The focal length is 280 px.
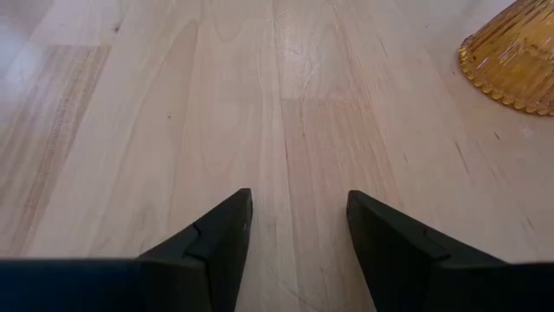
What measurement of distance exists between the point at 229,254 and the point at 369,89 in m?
0.12

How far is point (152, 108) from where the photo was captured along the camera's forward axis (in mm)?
137

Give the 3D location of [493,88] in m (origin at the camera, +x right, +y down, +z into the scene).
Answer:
(0.120, -0.037, 0.155)

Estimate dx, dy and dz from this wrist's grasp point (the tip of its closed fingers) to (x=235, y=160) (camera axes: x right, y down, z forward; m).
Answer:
(-0.028, -0.016, 0.015)

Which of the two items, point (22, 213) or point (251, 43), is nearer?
point (22, 213)

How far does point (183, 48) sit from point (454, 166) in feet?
0.50

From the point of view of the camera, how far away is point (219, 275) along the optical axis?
6.7cm

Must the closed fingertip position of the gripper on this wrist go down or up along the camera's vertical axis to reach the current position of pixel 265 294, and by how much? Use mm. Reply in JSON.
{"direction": "down", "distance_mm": 29}

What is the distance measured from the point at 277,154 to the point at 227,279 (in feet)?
0.21

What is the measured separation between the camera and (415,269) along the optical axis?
64 millimetres

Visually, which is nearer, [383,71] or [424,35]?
[383,71]

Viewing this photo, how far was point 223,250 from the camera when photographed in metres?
0.07

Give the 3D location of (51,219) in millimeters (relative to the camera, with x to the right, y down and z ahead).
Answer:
(-85, 24, 106)

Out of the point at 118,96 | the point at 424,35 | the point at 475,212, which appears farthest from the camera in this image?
the point at 424,35

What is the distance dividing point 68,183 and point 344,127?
122 mm

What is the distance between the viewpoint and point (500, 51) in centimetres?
15.0

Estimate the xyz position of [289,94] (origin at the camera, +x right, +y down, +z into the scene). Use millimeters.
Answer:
(7, -32, 147)

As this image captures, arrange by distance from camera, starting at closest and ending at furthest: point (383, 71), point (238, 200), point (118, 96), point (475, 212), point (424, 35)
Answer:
point (238, 200)
point (475, 212)
point (118, 96)
point (383, 71)
point (424, 35)

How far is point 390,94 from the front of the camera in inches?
5.94

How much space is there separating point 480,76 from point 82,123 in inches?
8.27

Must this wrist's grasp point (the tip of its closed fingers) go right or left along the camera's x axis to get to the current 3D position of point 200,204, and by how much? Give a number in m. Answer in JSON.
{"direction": "left", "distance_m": 0.041}

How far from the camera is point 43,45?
156 mm

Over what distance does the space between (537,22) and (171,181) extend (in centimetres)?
19.0

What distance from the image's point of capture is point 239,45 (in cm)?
16.6

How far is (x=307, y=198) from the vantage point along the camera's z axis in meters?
0.12

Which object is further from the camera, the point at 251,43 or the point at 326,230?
the point at 251,43

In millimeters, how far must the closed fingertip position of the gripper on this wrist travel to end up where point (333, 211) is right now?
14
